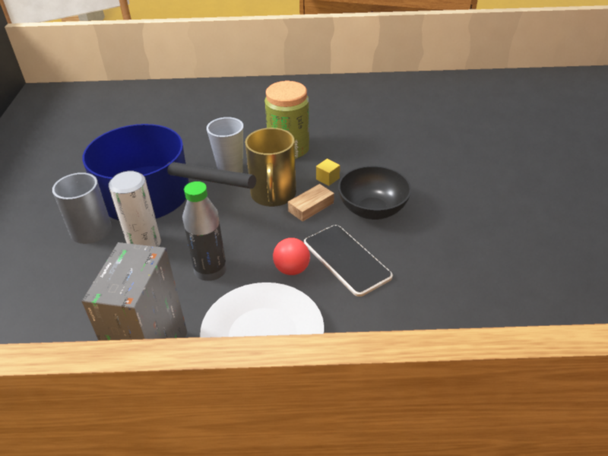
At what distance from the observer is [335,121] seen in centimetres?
121.0

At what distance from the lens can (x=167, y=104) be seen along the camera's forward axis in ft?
4.198

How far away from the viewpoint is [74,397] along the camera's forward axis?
11.92 inches

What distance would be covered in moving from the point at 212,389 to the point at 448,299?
589 millimetres

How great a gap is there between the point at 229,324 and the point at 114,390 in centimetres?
49.7

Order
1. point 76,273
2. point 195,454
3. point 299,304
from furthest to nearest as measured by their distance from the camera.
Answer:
point 76,273 > point 299,304 > point 195,454

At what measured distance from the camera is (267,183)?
92.4 centimetres

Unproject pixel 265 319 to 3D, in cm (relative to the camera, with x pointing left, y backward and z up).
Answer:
(5.5, -80.1, -13.1)

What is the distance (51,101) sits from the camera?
51.23 inches

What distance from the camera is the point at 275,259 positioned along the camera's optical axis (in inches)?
33.32

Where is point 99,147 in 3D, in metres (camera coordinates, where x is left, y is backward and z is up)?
(0.369, -1.010, 0.144)

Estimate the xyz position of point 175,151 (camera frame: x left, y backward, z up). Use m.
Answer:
(0.240, -1.044, 0.142)

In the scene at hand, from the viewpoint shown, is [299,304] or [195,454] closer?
[195,454]

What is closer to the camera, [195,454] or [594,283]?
[195,454]

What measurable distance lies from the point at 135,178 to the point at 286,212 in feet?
0.877

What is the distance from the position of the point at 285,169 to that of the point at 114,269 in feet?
1.260

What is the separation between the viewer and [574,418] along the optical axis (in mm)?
331

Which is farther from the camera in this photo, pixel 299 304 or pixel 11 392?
pixel 299 304

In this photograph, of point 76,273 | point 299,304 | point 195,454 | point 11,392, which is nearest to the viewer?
point 11,392

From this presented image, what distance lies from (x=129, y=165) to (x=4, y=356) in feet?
2.693

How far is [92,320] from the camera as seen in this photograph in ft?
2.104

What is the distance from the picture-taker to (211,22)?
4.221 feet

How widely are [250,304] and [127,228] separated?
0.759 feet
